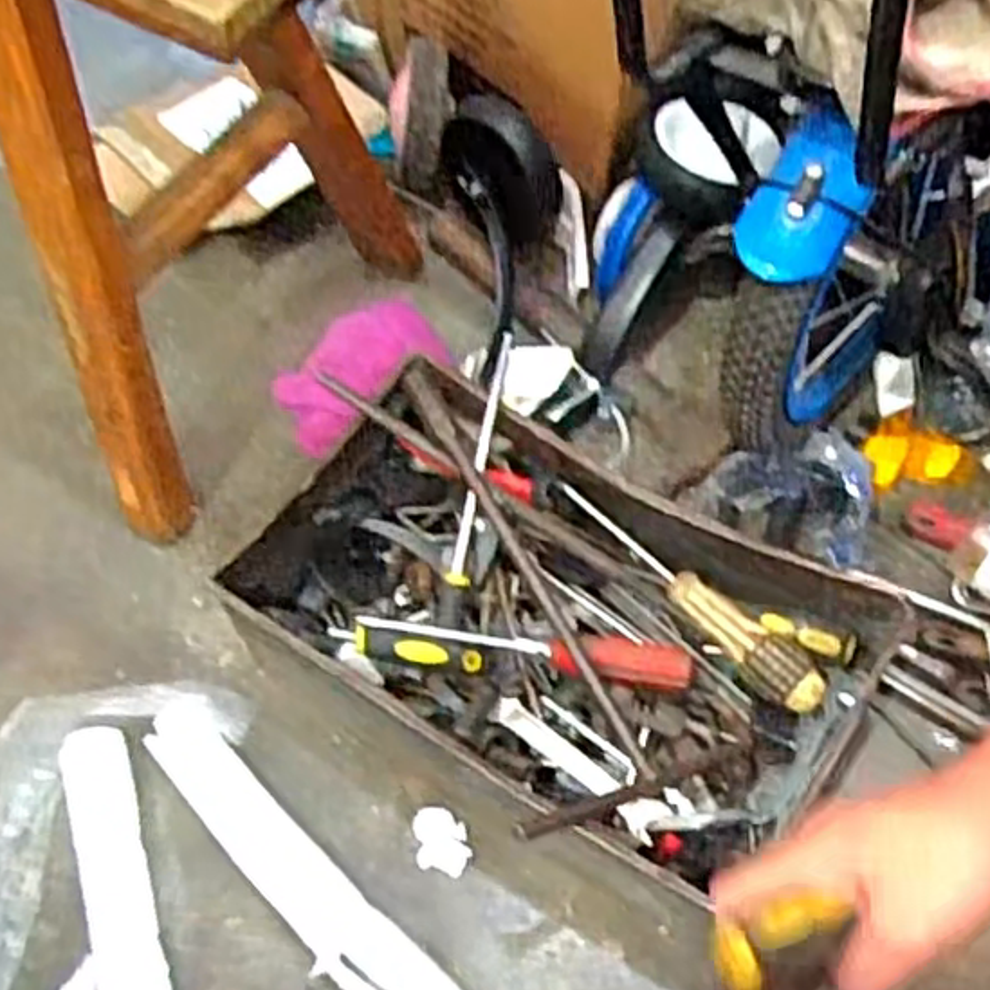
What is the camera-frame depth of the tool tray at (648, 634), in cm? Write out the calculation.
Opposite edges: (287, 505), (838, 780)
Actual size parallel to the image plane ≈ 38.1 cm
Apparent size = √((838 - 287)² + (780 - 505)²) = 616 px
Focal length ≈ 1110 px
Depth = focal length · actual size / apparent size = 1110 · 38.1 / 616 = 68.7 cm
